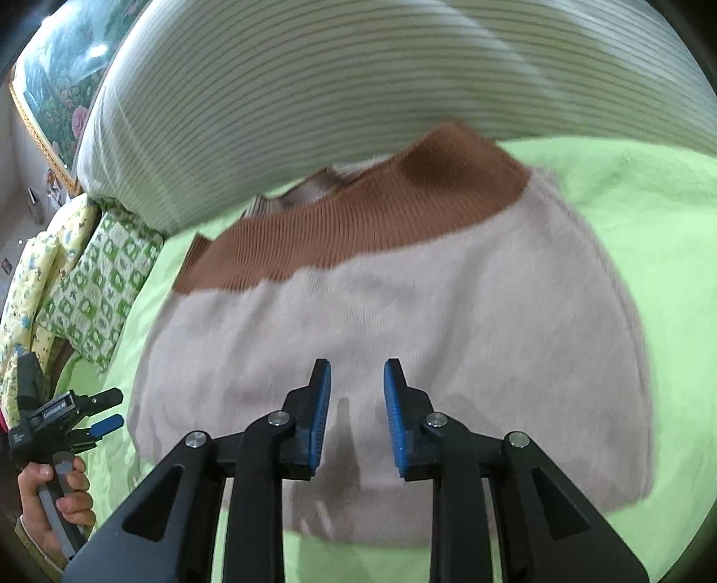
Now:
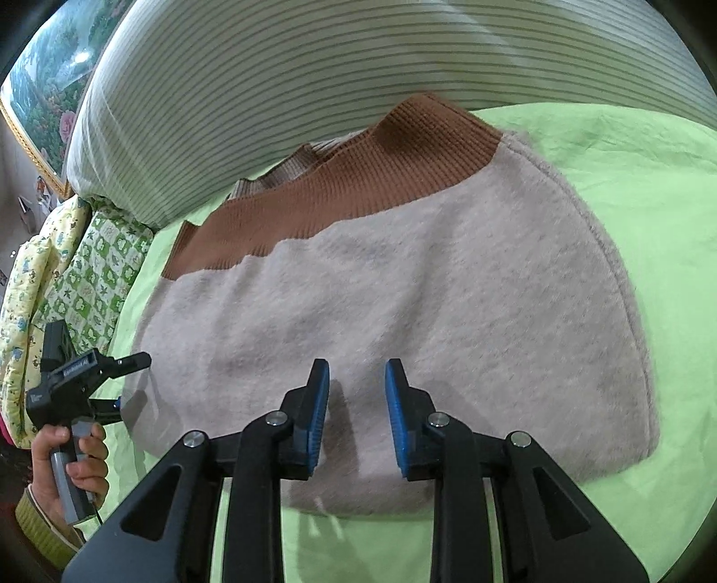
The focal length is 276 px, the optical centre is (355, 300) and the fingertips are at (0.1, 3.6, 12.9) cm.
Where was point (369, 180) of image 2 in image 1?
[394, 211]
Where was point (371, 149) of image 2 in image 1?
[397, 178]
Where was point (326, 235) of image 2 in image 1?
[348, 267]
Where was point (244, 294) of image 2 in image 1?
[261, 321]
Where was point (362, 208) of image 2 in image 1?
[386, 240]
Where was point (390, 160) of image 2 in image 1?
[416, 192]
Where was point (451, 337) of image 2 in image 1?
[472, 389]
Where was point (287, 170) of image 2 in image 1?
[308, 191]
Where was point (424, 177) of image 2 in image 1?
[450, 213]
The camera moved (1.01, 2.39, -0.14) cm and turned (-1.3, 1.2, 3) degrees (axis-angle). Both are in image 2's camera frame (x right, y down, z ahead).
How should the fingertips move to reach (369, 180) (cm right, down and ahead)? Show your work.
Match in image 1: (394, 211)
Lens distortion: too large to triangulate
Depth ≈ 19.8 cm
Right of the camera ≈ 1.1 cm
Down from the camera ≈ -9.2 cm
From the fingertips = (right, down, depth) - fingertips = (1.1, -9.2, 19.8) - (0.1, 3.6, 12.9) = (1.0, -12.8, 6.9) cm
Would the fingertips close on that exact spot? no
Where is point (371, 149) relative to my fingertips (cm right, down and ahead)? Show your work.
Match in image 1: (397, 178)
Lens distortion: too large to triangulate
Depth ≈ 20.3 cm
Right of the camera ≈ 1.3 cm
Down from the camera ≈ -12.4 cm
From the fingertips = (right, down, depth) - fingertips = (1.3, -12.4, 20.3) - (0.1, 3.6, 12.9) = (1.2, -16.0, 7.4) cm
Would the fingertips close on that exact spot? no
